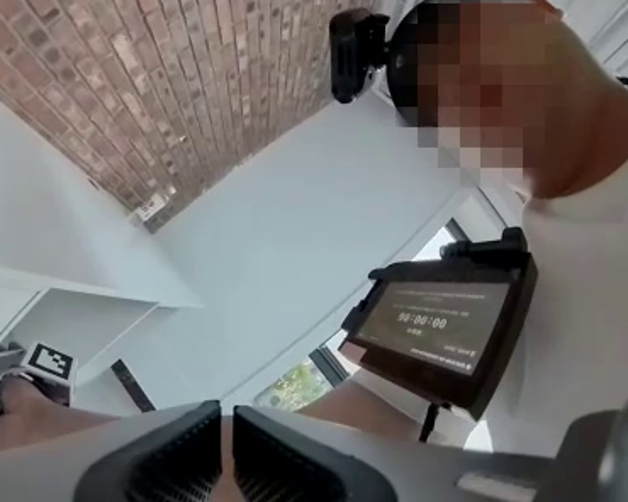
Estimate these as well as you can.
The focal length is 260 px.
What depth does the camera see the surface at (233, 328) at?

Approximately 139.2 cm

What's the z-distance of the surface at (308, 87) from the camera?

Approximately 151.5 cm

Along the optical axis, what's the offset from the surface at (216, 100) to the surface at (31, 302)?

Approximately -77.8 cm

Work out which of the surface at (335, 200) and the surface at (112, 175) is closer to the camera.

The surface at (112, 175)

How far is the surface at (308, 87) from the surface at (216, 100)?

Approximately 72.0 cm

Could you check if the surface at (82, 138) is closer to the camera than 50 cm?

Nope

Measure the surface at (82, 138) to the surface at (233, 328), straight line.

Approximately 121.0 cm

